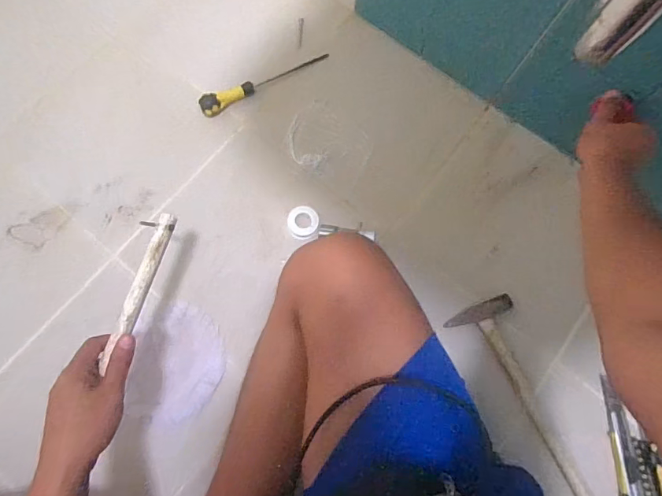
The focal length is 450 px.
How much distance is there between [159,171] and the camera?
71.1 cm

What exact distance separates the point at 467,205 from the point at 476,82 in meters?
0.223

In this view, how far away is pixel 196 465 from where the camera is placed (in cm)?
64.2

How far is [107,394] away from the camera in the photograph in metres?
0.438

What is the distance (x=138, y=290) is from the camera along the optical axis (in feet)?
1.651

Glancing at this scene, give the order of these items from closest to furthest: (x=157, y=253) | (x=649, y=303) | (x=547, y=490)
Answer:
(x=649, y=303) < (x=157, y=253) < (x=547, y=490)

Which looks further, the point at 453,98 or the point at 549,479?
the point at 453,98

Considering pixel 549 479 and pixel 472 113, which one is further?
pixel 472 113

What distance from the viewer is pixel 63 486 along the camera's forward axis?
0.397 metres

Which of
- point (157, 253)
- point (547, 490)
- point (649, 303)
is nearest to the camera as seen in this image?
point (649, 303)

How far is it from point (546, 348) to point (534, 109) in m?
0.383

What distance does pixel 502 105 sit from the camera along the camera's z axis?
78.0 cm

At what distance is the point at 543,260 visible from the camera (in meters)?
0.726

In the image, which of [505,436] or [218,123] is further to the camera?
[218,123]

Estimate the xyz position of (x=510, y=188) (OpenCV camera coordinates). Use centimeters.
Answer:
(29.8, -10.0, 76.2)

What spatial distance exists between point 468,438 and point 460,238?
321 mm

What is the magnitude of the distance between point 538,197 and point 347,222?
0.318 meters

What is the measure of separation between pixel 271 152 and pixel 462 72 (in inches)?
14.42

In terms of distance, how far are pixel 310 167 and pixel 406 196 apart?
0.167m

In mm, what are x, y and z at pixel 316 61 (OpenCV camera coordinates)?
(-26, -335, 786)

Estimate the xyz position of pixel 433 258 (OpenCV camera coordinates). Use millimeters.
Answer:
(162, 16, 726)

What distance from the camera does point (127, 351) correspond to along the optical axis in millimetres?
472

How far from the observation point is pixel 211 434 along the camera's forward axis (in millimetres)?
651
